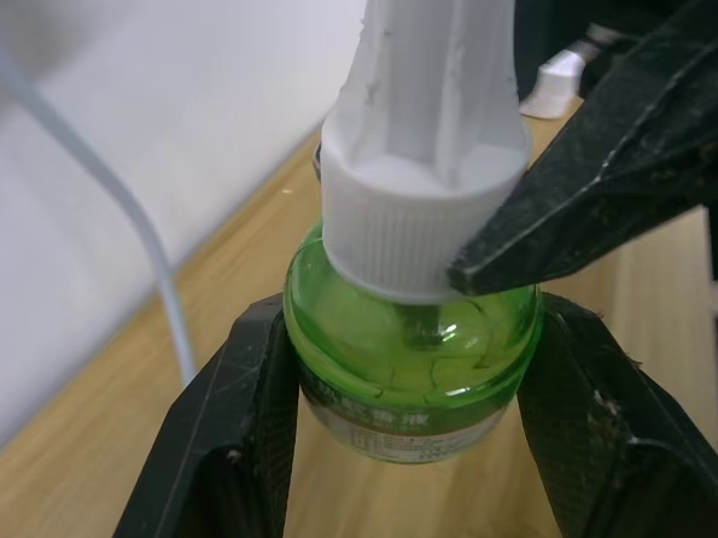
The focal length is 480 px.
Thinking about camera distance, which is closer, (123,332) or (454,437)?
(454,437)

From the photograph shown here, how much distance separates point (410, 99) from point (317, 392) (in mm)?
44

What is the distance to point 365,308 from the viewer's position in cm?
6.5

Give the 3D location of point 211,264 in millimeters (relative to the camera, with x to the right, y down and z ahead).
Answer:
(-104, -3, 338)

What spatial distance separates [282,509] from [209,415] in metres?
0.021

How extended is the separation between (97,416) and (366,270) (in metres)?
0.254

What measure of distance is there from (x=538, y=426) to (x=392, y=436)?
2.4cm

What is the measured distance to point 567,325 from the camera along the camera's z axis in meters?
0.072

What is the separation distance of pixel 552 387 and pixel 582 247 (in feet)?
0.073

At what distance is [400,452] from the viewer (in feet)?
0.245

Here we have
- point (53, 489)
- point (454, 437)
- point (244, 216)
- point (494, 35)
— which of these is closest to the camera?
point (494, 35)

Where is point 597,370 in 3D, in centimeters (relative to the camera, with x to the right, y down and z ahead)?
(3.3, 1.4, 6.5)

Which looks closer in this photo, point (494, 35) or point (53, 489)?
point (494, 35)

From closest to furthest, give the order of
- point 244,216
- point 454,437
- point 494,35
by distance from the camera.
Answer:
point 494,35, point 454,437, point 244,216

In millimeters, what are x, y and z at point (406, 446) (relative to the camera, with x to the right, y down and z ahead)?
(7, 27, 73)

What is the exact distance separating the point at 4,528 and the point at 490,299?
0.858ft

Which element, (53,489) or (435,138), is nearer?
(435,138)

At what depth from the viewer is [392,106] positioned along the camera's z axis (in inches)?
2.10

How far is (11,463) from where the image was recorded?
0.781ft

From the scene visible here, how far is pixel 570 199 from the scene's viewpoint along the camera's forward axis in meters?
0.060

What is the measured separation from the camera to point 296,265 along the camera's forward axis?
0.075 meters

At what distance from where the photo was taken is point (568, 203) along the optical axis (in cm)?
6.0

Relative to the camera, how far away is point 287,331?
0.244 feet
